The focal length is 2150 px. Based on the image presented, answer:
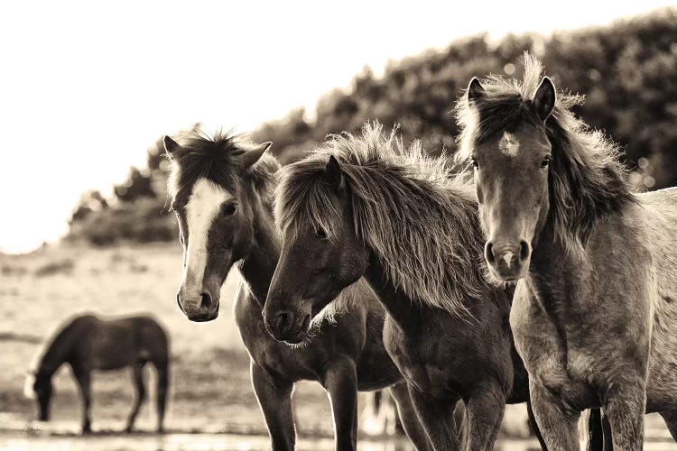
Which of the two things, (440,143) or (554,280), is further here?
(440,143)

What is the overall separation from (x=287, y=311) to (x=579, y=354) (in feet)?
7.30

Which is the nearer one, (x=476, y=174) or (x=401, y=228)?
(x=476, y=174)

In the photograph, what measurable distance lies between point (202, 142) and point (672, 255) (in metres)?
4.72

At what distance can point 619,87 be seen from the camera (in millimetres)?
66250

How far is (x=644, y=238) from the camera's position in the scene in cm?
1282

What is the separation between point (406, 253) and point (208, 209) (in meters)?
1.86

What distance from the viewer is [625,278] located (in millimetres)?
12258

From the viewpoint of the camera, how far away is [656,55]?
2726 inches

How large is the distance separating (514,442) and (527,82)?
908 inches

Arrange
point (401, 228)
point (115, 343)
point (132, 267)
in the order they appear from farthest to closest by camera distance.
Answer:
point (132, 267) → point (115, 343) → point (401, 228)

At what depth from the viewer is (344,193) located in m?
14.3

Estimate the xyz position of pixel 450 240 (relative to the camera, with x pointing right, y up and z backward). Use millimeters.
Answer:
(778, -103, -14883)

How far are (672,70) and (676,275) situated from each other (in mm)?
53783

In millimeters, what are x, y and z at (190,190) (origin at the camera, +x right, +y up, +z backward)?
(-1097, 257, -15883)

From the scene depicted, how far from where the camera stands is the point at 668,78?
65.8m

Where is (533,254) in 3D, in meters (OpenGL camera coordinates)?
(1.11, -0.17, -12.30)

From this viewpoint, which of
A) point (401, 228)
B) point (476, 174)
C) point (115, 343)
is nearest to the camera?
point (476, 174)

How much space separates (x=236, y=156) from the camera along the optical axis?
55.1ft

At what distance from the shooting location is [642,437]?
11.7 metres

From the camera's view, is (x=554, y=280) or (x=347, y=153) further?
(x=347, y=153)

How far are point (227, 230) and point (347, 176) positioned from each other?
172 cm

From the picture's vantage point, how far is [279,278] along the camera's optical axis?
1361 cm
